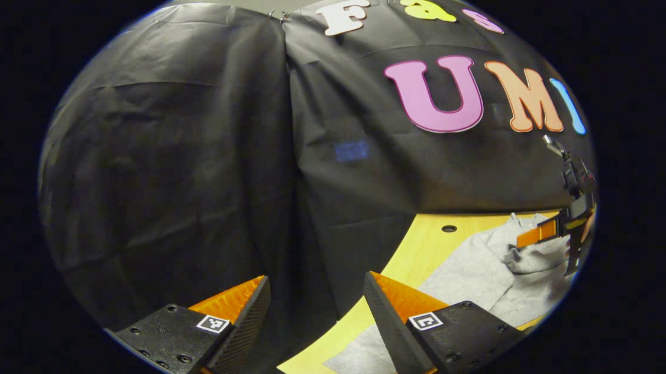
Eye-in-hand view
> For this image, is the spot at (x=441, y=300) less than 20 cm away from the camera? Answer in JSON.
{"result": false}
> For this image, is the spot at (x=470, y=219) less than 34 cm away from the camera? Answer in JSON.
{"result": false}
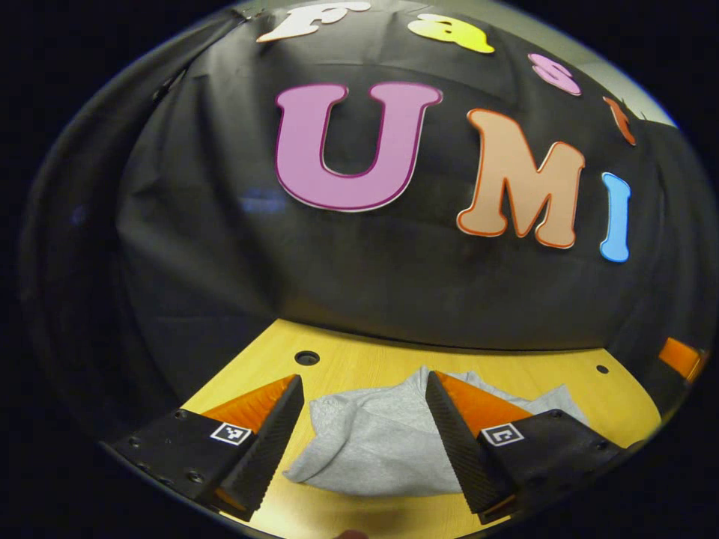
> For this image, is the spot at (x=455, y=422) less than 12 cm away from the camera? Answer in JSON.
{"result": true}
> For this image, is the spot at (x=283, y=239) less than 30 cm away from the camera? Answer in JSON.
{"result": false}
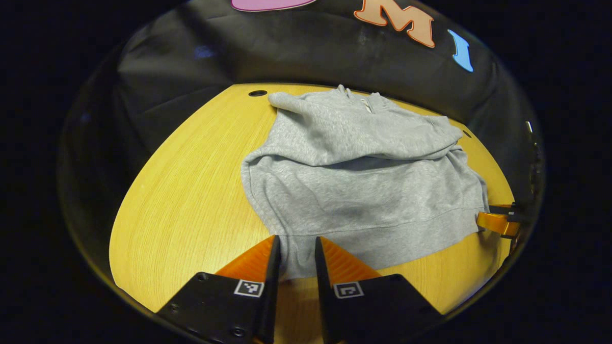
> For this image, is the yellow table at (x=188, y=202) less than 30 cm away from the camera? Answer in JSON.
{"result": true}
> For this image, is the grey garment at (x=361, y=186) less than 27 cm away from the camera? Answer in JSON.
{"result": true}
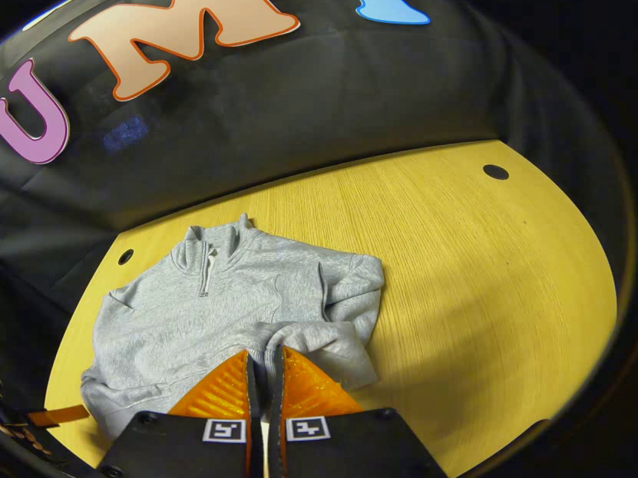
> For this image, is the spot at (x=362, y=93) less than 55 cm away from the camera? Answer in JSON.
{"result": true}
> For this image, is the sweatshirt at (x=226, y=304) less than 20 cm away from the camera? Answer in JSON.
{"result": false}
